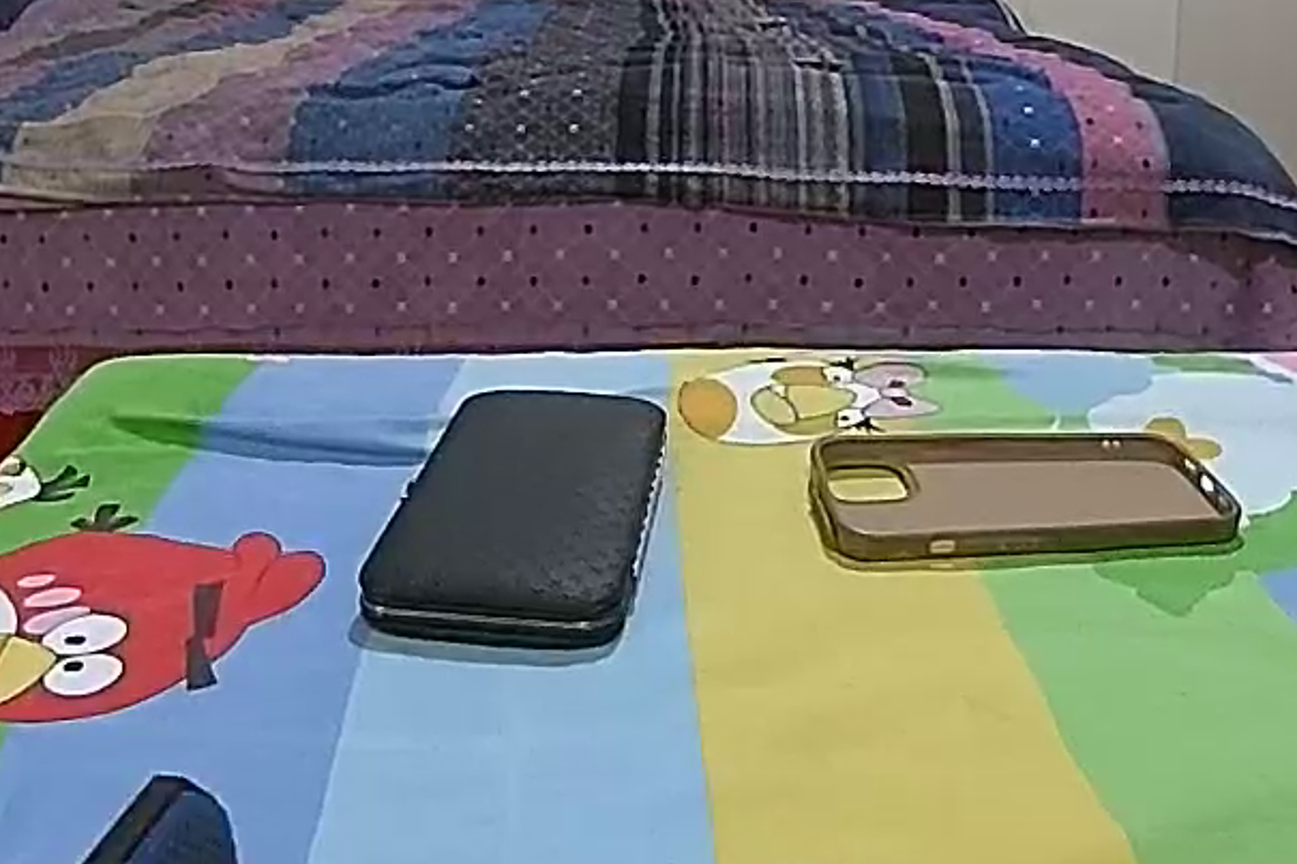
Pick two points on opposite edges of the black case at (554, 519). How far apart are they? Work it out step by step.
Real span ≈ 8.2 cm
Edge pixels: (399, 506), (647, 528)
Apparent span = √((647 - 399)² + (528 - 506)²) = 249 px
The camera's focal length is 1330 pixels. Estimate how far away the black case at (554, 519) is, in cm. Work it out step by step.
Distance = focal length × real span / apparent span = 1330 × 8.2 / 249 = 43.8 cm
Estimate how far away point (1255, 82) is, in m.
2.595
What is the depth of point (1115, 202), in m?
1.217
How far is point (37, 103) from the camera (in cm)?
132.0
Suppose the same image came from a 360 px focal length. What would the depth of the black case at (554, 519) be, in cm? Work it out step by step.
Distance = focal length × real span / apparent span = 360 × 8.2 / 249 = 11.9 cm
